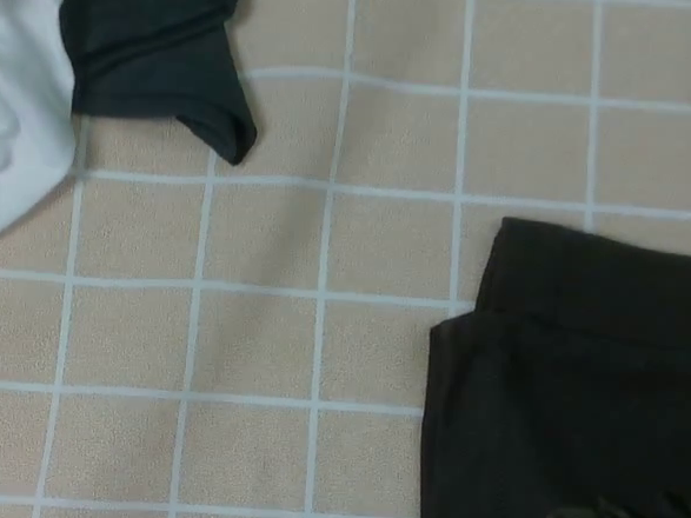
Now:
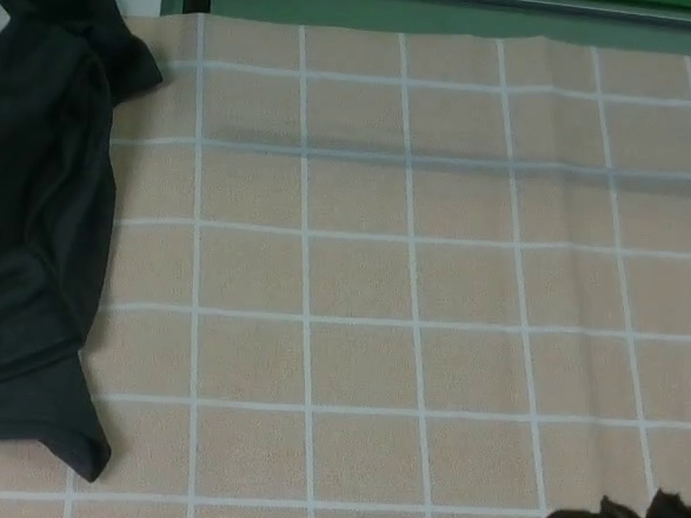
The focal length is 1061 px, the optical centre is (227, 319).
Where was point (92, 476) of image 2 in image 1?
[235, 158]
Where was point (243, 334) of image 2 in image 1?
[401, 7]
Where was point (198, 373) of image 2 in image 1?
[349, 50]
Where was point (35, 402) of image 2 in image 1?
[174, 74]
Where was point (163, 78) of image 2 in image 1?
out of view
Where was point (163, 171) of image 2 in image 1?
out of view
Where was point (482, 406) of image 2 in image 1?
[664, 97]
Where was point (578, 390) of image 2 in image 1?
out of view
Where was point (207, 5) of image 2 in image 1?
out of view
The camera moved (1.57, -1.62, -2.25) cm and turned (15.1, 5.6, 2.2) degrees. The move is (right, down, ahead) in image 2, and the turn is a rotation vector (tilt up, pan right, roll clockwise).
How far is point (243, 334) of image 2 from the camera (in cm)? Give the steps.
Match in image 1: (401, 7)
Lens distortion: small
With the camera's turn undone = (401, 7) rotated by (-15.1, -5.6, -2.2) degrees = (284, 293)
Parallax in x = 284 − 243 = 41 px
Pixels from centre = 284 − 227 = 57 px
Depth = (focal length × move right − pixels from centre × move ahead) ÷ parallax = (1061 × 1.57 − 57 × (-2.25)) ÷ 41 = (1665.77 − (-128.25)) ÷ 41 = 1794.02 ÷ 41 = 43.8 cm
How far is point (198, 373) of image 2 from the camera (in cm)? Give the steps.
Match in image 1: (349, 50)
Lens distortion: small
With the camera's turn undone = (349, 50) rotated by (-15.1, -5.6, -2.2) degrees = (237, 334)
Parallax in x = 237 − 198 = 39 px
Pixels from centre = 237 − 227 = 10 px
Depth = (focal length × move right − pixels from centre × move ahead) ÷ parallax = (1061 × 1.57 − 10 × (-2.25)) ÷ 39 = (1665.77 − (-22.5)) ÷ 39 = 1688.27 ÷ 39 = 43.3 cm
